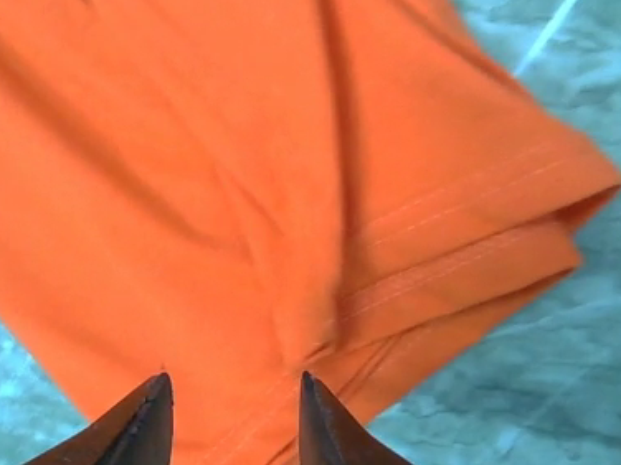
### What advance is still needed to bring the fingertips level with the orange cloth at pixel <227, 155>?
9.1 cm.

